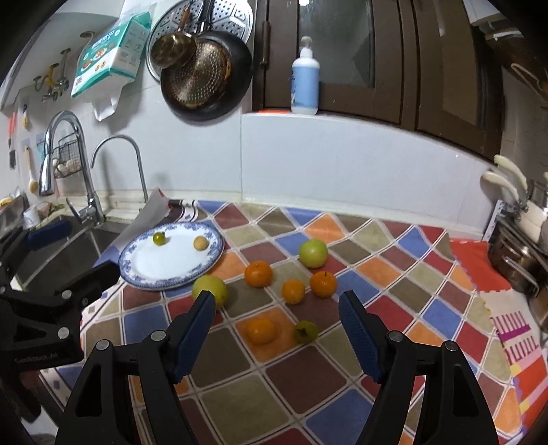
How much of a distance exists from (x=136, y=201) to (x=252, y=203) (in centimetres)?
38.7

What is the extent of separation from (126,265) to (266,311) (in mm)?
276

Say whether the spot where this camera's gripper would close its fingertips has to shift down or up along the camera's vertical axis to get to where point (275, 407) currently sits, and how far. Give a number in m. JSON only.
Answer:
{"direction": "down", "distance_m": 0.140}

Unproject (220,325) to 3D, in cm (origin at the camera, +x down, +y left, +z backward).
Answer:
(11.8, 7.4, -25.4)

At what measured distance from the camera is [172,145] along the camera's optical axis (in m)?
0.46

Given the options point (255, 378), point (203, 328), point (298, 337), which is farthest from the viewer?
point (298, 337)

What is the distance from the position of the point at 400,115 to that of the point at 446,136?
0.15 metres

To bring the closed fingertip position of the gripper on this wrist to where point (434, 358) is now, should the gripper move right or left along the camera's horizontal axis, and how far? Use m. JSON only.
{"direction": "right", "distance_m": 0.062}

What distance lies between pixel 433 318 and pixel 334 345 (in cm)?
17.7

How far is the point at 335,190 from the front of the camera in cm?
45.8

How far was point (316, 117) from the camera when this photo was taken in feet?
1.25

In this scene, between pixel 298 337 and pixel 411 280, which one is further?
pixel 411 280

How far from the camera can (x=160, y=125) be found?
42.9 centimetres

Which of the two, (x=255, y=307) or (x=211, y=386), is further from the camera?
(x=255, y=307)

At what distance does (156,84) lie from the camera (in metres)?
0.37

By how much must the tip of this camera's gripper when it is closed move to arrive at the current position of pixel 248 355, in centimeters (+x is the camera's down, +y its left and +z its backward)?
(10.5, 3.5, -8.8)

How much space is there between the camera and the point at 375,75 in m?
0.35

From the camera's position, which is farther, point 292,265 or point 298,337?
point 292,265

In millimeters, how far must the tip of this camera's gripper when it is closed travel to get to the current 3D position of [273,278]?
211

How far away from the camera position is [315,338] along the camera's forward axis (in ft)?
0.74

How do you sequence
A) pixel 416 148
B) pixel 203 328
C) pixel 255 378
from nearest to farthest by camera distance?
pixel 203 328 < pixel 255 378 < pixel 416 148

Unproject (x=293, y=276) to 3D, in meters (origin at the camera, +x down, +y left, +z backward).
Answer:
(0.067, -0.027, -0.342)

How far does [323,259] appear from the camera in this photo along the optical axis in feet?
1.12

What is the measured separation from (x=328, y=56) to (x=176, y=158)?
0.46m

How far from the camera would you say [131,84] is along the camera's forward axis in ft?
1.20

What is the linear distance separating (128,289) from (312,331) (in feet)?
0.98

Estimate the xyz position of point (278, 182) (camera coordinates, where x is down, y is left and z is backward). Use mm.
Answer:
(-120, -3, -471)
